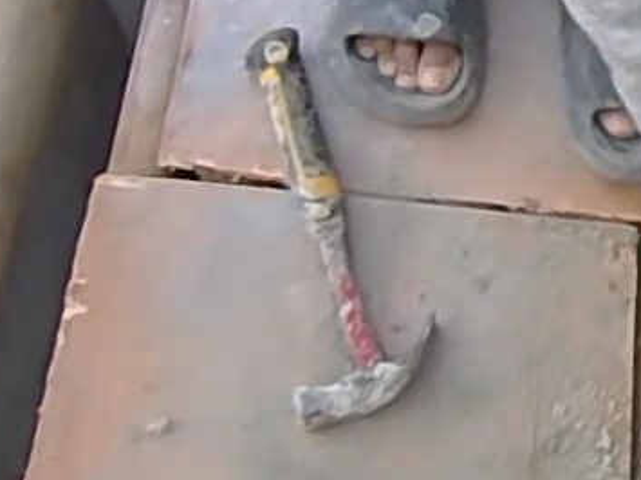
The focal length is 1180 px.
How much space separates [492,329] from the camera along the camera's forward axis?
0.784m

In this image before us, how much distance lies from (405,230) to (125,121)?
0.747ft

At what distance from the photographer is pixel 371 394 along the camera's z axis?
74.8cm

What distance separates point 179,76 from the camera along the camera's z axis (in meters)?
0.867

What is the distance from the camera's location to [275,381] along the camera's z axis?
785mm

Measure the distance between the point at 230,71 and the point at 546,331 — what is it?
30.2cm

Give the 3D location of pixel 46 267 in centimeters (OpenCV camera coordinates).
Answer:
(-21.8, 2.2, 97.5)

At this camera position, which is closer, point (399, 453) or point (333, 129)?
point (399, 453)

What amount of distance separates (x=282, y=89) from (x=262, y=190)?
0.072m

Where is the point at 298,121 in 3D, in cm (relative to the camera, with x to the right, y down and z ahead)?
(-1.4, -8.2, 82.3)

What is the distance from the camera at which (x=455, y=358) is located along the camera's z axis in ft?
2.559

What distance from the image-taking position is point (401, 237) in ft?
2.658

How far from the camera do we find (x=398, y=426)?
766mm

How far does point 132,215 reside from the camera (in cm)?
83.5

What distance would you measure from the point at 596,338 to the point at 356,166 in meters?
0.206

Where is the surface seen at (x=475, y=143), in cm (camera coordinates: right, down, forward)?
(11.3, -7.0, 84.6)

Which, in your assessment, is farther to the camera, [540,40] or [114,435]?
[540,40]

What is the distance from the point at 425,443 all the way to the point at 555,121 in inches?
10.00

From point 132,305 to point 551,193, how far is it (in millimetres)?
298

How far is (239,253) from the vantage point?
0.820m
